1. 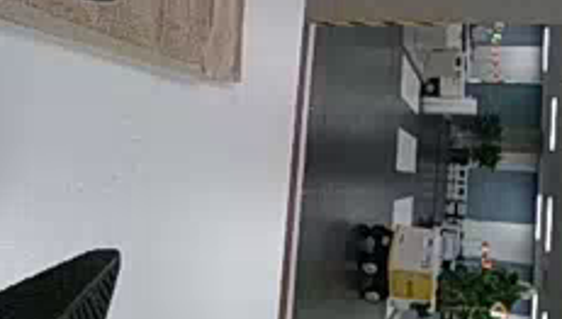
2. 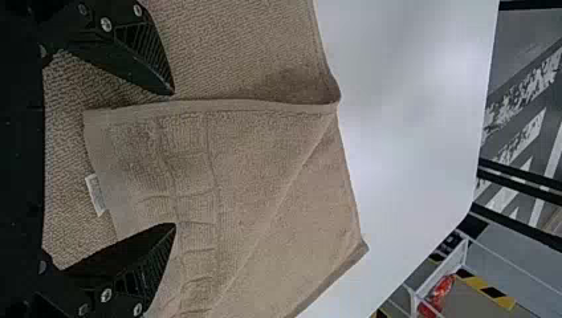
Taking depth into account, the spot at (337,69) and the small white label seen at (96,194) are 22 centimetres apart.
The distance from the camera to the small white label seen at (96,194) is 19 centimetres.
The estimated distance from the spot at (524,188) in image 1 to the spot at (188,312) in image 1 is 1262 centimetres.
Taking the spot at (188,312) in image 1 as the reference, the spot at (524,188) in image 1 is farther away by 1127 centimetres.
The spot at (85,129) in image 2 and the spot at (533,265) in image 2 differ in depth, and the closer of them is the spot at (85,129) in image 2.
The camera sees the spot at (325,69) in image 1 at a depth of 352 centimetres.
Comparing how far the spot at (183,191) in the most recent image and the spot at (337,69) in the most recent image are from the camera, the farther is the spot at (337,69) in the most recent image.
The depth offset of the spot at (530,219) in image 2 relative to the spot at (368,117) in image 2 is 450 centimetres.
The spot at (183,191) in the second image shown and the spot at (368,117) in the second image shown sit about 21 centimetres from each other.
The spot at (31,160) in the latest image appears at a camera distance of 9 centimetres.
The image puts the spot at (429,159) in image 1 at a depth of 969 centimetres.
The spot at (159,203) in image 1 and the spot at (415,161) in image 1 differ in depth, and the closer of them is the spot at (159,203) in image 1.
